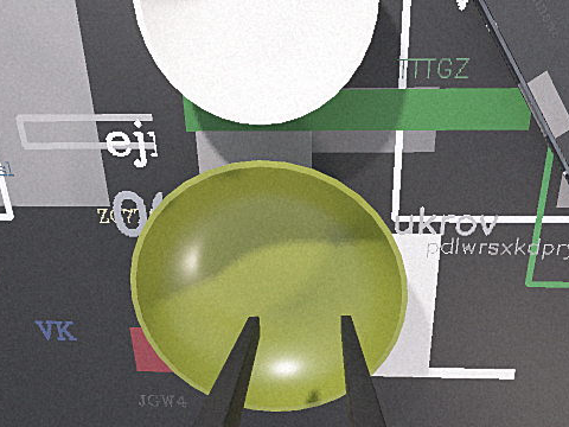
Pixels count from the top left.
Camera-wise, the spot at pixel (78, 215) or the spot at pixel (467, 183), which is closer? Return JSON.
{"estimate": "spot at pixel (467, 183)"}
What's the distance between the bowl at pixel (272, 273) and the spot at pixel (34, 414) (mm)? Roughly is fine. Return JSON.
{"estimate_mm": 220}
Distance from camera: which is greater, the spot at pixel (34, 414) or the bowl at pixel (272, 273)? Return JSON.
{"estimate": "spot at pixel (34, 414)"}
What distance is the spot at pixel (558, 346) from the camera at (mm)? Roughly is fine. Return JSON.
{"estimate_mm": 224}
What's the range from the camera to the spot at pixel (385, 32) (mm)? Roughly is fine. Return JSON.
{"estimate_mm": 187}
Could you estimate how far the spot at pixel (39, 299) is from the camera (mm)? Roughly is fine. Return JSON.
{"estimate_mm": 260}
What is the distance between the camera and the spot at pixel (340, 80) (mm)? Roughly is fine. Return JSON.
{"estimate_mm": 167}
